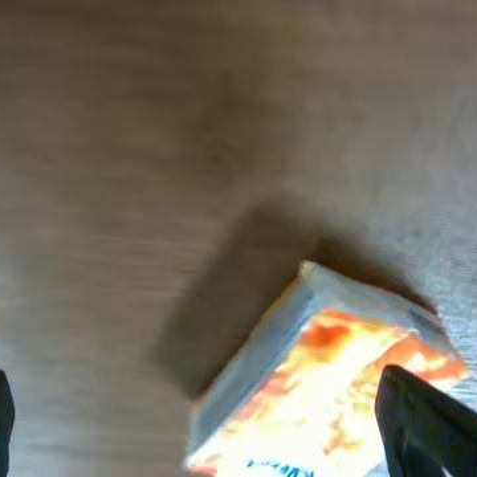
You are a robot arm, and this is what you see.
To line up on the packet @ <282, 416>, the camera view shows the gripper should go down.
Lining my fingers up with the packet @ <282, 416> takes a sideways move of 2.7 centimetres to the right.
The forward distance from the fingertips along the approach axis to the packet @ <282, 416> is 2.3 centimetres.
